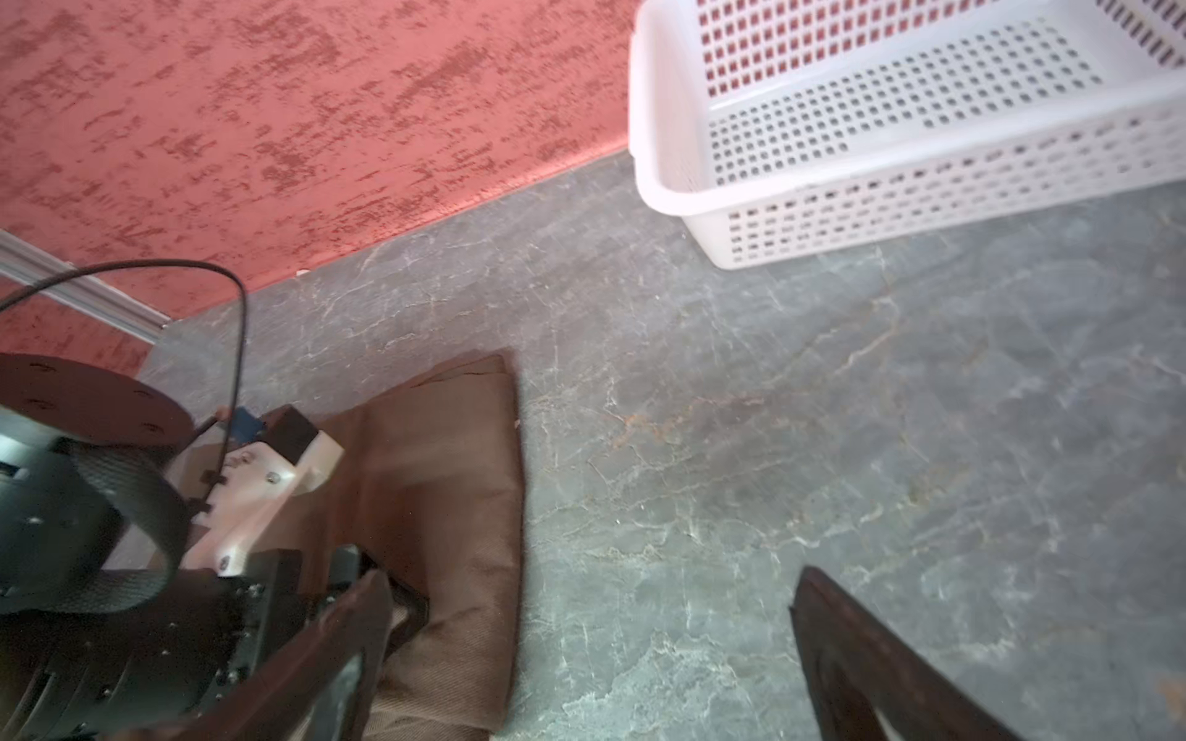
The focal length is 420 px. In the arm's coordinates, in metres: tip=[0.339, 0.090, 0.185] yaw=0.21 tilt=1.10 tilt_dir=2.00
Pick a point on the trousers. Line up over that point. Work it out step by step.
Trousers: at (450, 488)
Going straight down, the gripper lands at: (704, 630)
Gap right in the image ≈ -0.178 m
Gap up in the image ≈ 0.093 m
Image right, in the arm's axes = (cos(yaw), sin(yaw)) = (cos(0.21), sin(0.21)) = (0.978, 0.208)
Image up, in the arm's axes = (-sin(yaw), cos(yaw)) = (-0.208, 0.978)
Move = gap right · image right + gap up · image up = -0.178 · (0.978, 0.208) + 0.093 · (-0.208, 0.978) = (-0.193, 0.054) m
New position = tip + move = (0.339, 0.090) + (-0.193, 0.054) = (0.146, 0.144) m
Distance to move = √((-0.193)² + 0.054²) = 0.200 m
Lined up before moving (within 0.02 m)? 0.200 ≥ 0.02, so no
